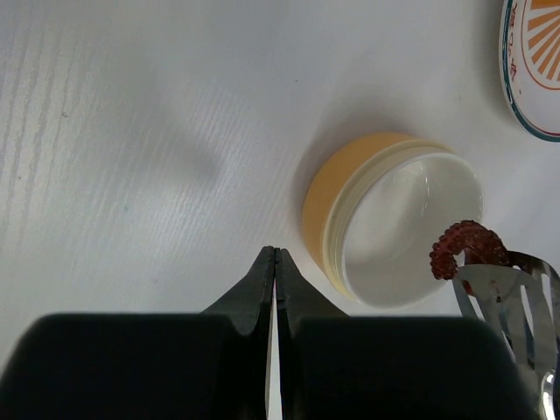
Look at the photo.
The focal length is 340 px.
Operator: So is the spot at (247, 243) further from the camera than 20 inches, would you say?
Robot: no
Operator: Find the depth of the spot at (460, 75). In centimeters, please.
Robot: It's 24.4 centimeters away.
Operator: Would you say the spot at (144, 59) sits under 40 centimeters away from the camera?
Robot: yes
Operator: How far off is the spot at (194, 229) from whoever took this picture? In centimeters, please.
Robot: Close to 21.5 centimeters.
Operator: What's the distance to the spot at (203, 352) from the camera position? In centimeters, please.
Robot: Around 3.2 centimeters.
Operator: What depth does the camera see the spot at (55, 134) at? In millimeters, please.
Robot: I'd estimate 169 millimeters.
